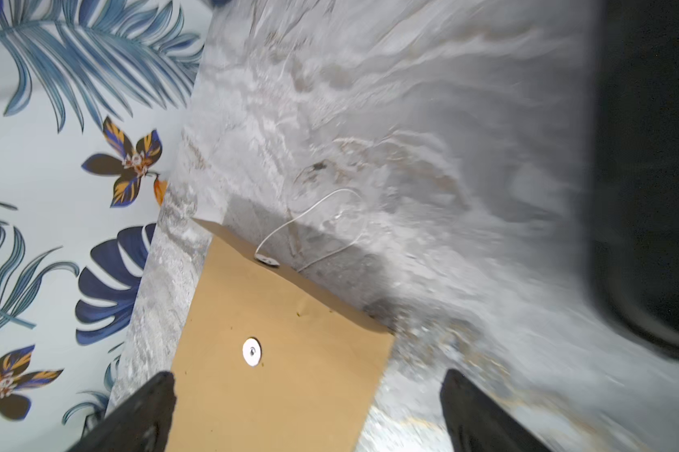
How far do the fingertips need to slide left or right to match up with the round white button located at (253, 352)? Left: 5.9 centimetres
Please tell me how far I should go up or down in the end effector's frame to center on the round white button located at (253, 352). Down: 13.4 centimetres
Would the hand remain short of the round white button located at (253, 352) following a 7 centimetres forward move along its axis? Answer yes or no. Yes
